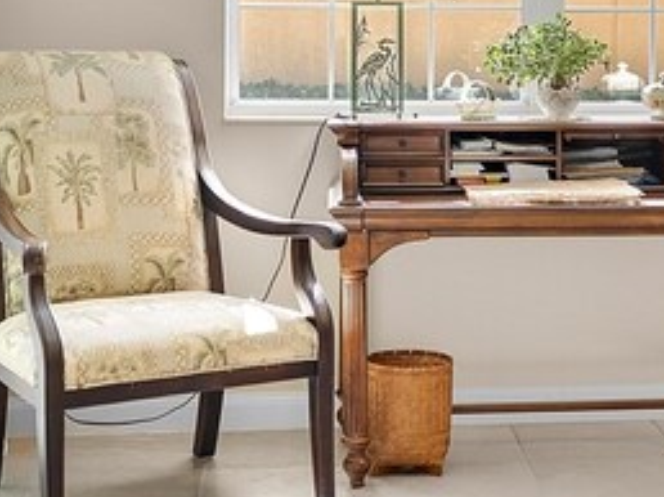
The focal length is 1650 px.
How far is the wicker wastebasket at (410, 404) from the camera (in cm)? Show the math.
Edges: (411, 349), (411, 473)
Real span: about 31.7 cm
Apparent span = 473 - 349 = 124 px
Depth = focal length * real span / apparent span = 1650 * 31.7 / 124 = 421.8 cm
